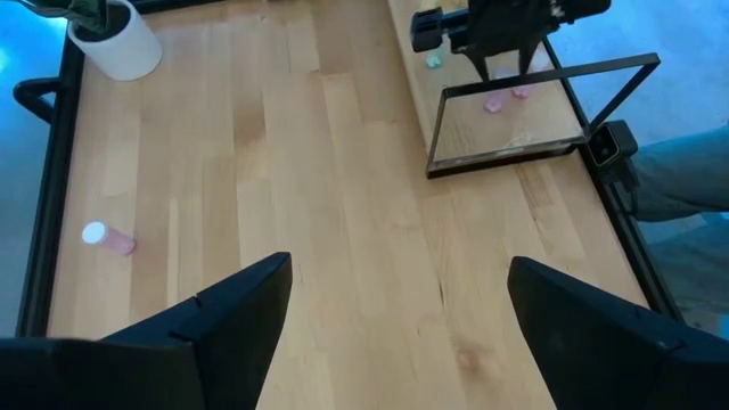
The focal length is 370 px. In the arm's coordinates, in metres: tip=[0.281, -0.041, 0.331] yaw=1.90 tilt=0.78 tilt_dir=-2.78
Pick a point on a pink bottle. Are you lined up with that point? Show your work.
Pink bottle: at (99, 235)
Where the gripper would land if it went straight down: (390, 351)
Error right in the image ≈ -0.333 m
Error up in the image ≈ 0.123 m
Image right, in the arm's axes = (cos(yaw), sin(yaw)) = (cos(1.90), sin(1.90)) = (-0.323, 0.946)
Image up, in the arm's axes = (-sin(yaw), cos(yaw)) = (-0.946, -0.323)
Move = error right · image right + error up · image up = -0.333 · (-0.323, 0.946) + 0.123 · (-0.946, -0.323) = (-0.009, -0.355) m
New position = tip + move = (0.281, -0.041) + (-0.009, -0.355) = (0.272, -0.396) m
Distance to move = √((-0.009)² + (-0.355)²) = 0.355 m
Lined up (within 0.02 m)? 0.355 ≥ 0.02, so no
